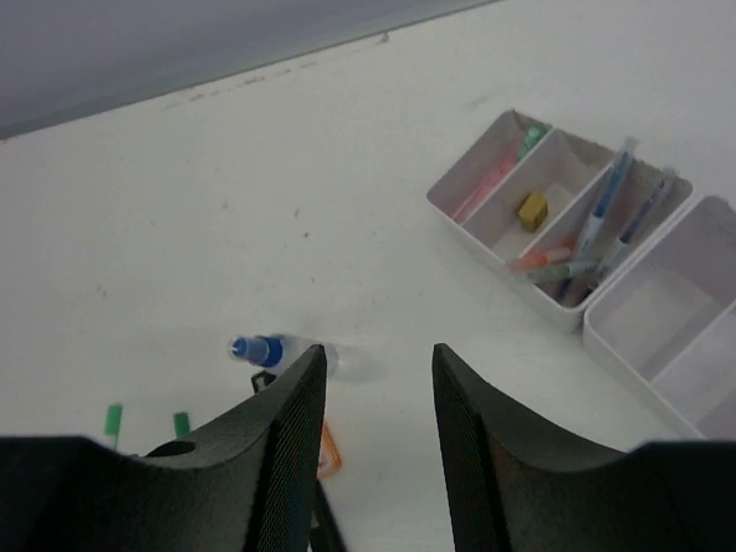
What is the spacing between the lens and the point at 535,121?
0.339m

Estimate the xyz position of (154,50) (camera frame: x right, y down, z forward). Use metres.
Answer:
(-0.248, -0.263, 0.579)

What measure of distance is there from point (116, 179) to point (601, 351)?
22.35 inches

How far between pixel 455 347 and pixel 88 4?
506mm

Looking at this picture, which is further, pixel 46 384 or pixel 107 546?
pixel 46 384

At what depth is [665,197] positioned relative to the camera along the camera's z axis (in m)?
0.263

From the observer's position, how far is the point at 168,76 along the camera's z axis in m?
0.612

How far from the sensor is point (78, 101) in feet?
2.183

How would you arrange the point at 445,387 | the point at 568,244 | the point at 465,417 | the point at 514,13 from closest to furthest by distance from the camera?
1. the point at 465,417
2. the point at 445,387
3. the point at 568,244
4. the point at 514,13

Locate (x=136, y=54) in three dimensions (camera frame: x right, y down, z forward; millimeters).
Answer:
(-272, -261, 584)

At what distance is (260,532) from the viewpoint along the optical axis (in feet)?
0.232

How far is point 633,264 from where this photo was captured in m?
0.247

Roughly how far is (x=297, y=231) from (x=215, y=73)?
0.243 m

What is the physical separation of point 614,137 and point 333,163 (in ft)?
0.841

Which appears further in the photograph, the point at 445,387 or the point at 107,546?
the point at 445,387

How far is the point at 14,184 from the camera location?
67.2 cm

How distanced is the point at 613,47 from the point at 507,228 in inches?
7.35

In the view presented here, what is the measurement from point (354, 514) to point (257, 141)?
38.4 cm

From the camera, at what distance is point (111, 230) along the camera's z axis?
58.5 cm

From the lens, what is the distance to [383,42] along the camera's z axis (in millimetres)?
504

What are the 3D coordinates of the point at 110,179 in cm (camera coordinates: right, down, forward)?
(-31.4, -11.7, 60.5)

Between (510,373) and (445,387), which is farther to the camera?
(510,373)

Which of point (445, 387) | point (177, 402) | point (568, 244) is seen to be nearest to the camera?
point (445, 387)
